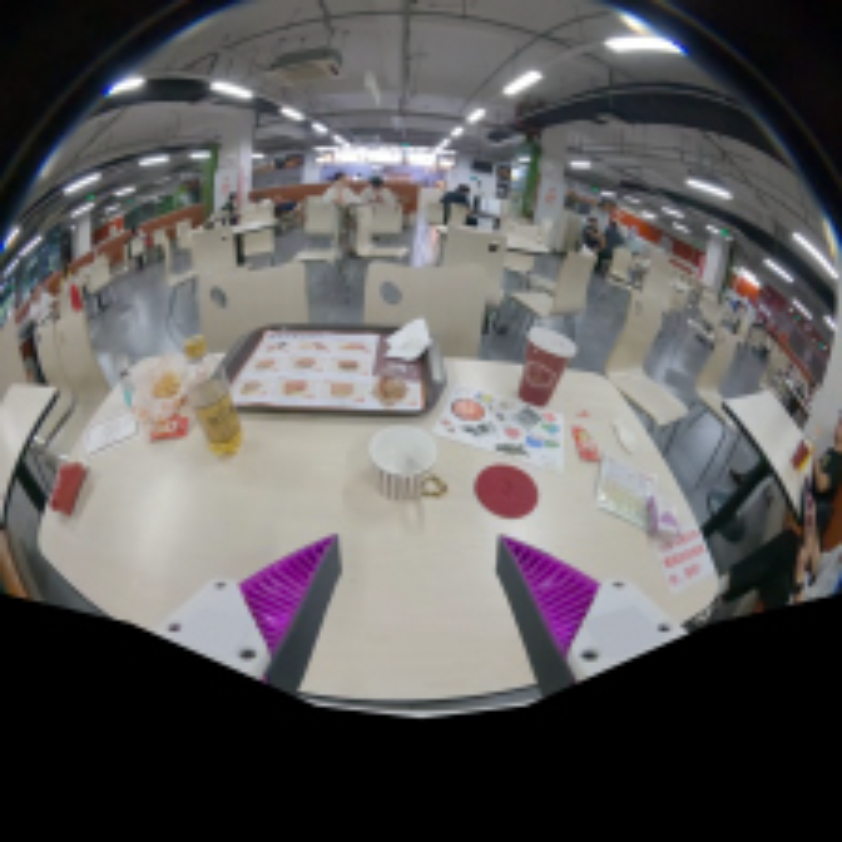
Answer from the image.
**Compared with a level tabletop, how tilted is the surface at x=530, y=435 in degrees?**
2

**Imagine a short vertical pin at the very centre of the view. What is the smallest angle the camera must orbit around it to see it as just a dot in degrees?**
49

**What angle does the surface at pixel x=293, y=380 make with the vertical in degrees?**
89

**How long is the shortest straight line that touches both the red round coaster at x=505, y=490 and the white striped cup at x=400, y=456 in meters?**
0.041

